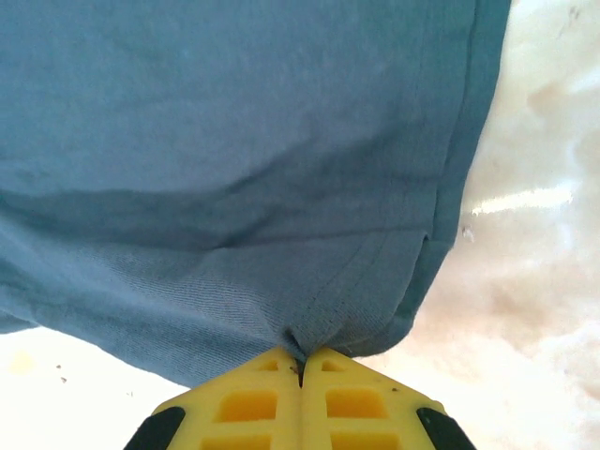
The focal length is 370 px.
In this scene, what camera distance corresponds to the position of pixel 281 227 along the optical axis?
0.517 feet

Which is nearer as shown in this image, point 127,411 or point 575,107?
point 575,107

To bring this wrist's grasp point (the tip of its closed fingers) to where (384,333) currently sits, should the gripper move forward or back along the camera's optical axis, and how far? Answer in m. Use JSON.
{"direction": "forward", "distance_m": 0.024}

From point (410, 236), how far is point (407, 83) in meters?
0.06

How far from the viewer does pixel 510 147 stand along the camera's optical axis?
144 millimetres

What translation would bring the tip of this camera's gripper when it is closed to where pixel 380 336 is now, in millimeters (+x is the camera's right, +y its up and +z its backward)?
(24, 2, -22)

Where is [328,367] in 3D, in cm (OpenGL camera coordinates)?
(0.6, -3.1, -8.1)

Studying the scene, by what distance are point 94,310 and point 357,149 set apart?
14.4 centimetres

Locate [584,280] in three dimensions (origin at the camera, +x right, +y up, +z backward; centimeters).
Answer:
(10.8, -2.0, -13.9)

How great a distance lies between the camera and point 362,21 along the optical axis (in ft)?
0.48

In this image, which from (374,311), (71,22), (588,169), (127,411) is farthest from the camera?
(127,411)

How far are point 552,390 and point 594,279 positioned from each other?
0.153ft

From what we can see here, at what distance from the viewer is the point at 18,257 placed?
19.1 centimetres

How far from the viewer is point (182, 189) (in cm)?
17.1

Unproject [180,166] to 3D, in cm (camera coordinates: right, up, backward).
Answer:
(-5.5, 2.9, -17.0)

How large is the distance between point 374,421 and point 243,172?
12.3 cm

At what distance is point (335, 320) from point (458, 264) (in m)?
0.08

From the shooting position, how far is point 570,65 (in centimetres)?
13.6

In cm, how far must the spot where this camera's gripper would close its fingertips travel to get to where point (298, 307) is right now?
1.7

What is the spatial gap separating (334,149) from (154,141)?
0.09 meters

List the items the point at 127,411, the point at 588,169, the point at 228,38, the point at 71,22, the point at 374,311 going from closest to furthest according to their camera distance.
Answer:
1. the point at 374,311
2. the point at 588,169
3. the point at 228,38
4. the point at 71,22
5. the point at 127,411

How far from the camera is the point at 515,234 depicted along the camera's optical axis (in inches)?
5.72

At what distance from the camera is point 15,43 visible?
193 millimetres

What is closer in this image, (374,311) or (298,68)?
(374,311)

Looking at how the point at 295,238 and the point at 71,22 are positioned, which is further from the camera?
the point at 71,22

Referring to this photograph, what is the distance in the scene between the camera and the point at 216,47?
16.3 centimetres

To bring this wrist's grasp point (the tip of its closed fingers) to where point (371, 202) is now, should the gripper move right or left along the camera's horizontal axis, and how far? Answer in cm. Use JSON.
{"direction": "right", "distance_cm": 2.8}
